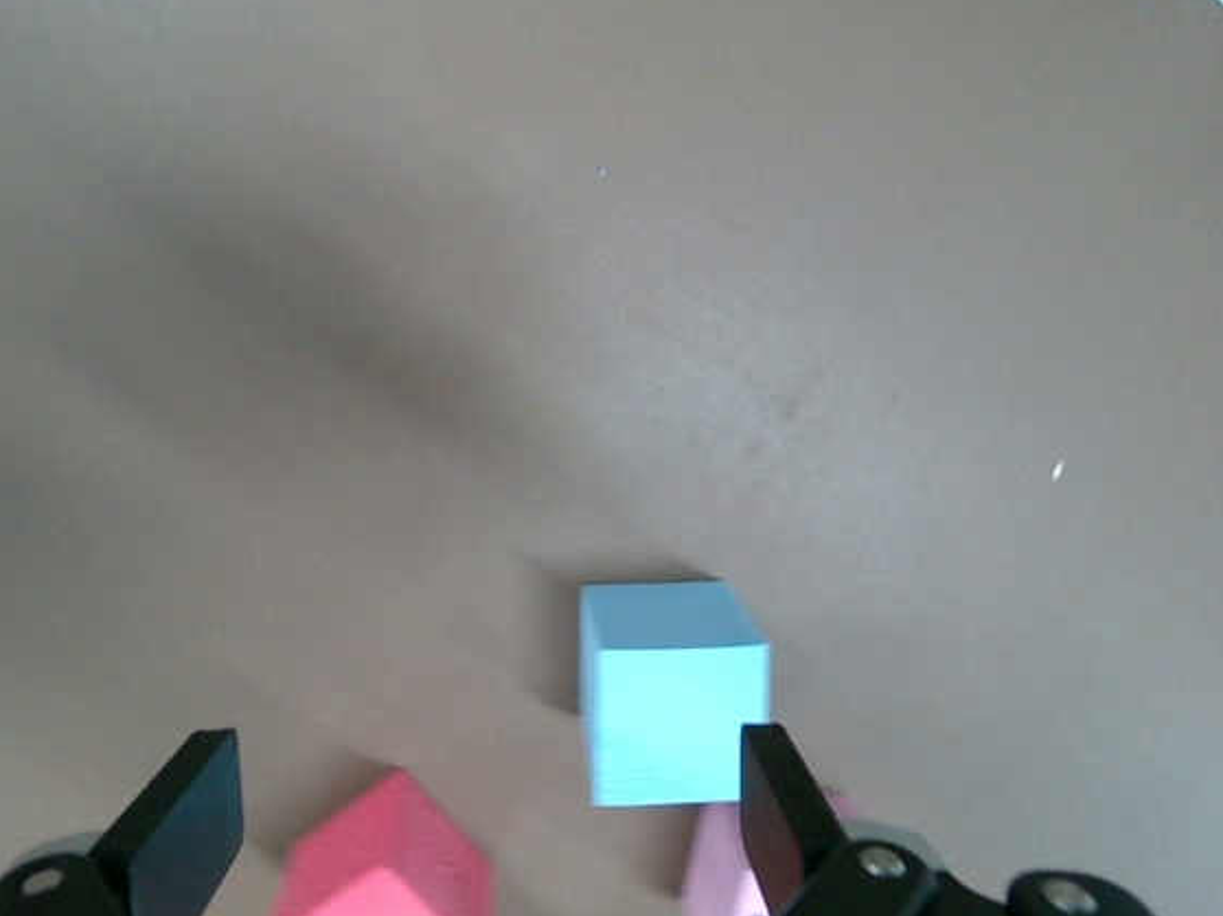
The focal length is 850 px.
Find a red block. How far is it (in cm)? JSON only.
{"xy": [380, 879], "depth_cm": 30.1}
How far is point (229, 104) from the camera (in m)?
0.307
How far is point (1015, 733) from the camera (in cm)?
35.8
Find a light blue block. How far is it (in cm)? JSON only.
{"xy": [676, 717], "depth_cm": 29.2}
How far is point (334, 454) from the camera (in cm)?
33.1
